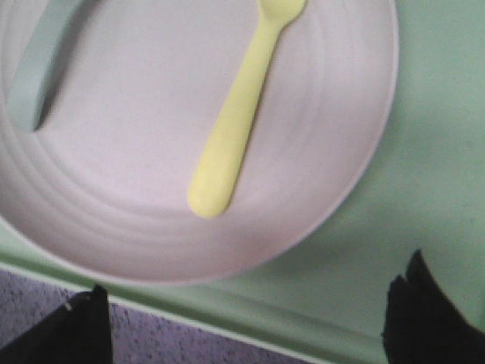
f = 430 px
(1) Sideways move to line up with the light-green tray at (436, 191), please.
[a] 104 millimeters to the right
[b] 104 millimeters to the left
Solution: [a]
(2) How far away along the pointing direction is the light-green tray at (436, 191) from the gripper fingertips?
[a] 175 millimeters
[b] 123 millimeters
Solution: [b]
